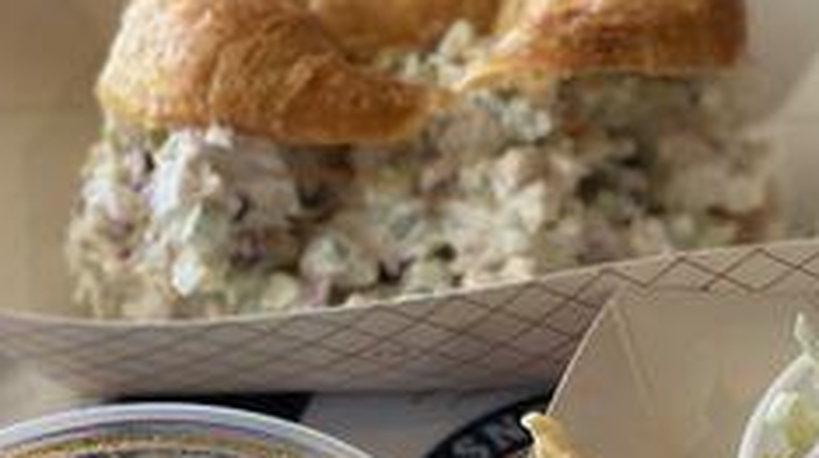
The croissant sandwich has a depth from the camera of 62.9 cm.
